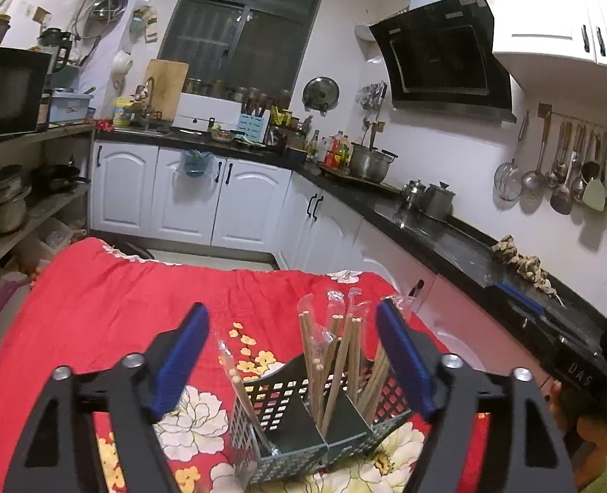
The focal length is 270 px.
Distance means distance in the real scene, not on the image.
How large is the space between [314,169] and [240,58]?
1.244 meters

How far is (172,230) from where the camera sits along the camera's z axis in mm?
1567

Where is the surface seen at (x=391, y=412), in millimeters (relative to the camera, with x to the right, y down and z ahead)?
(104, 191, 259)

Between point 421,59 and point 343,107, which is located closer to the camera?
point 421,59

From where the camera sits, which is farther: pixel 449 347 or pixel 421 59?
pixel 421 59

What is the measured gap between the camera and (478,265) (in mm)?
624

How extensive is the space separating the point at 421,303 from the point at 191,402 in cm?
59.1

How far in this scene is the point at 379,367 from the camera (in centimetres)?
27.1

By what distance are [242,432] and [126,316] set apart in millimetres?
283

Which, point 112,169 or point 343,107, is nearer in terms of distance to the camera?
point 112,169

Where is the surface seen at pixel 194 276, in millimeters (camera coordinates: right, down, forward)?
(-221, 63, 519)

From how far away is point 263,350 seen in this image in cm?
39.5

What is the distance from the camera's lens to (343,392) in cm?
25.3

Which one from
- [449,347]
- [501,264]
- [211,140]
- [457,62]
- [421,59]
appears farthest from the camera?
[211,140]

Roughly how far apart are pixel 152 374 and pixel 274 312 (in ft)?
1.418

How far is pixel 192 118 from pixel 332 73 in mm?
1193

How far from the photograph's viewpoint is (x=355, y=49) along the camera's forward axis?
186.8 cm

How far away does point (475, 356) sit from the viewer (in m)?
0.476

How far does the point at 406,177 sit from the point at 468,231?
22.38 inches

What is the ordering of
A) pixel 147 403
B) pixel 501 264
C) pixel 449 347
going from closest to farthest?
pixel 147 403 → pixel 449 347 → pixel 501 264

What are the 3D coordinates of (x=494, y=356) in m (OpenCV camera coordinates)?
(0.404, 0.233, 0.431)

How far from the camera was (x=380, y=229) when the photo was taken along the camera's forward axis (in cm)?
84.7

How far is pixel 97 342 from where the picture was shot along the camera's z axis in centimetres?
28.3
